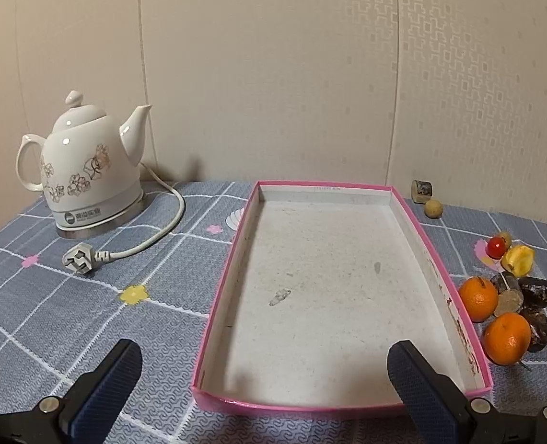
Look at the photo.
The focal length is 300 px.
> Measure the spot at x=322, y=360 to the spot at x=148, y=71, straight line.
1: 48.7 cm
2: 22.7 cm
1
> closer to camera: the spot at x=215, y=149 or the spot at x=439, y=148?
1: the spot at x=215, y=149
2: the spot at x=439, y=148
2
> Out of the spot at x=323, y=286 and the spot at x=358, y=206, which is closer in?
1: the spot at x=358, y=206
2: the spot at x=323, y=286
2
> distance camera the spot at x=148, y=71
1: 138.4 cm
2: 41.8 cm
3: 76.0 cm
2
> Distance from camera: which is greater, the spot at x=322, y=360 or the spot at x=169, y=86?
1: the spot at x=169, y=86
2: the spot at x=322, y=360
1
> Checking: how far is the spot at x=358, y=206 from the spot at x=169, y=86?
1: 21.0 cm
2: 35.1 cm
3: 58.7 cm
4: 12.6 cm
2
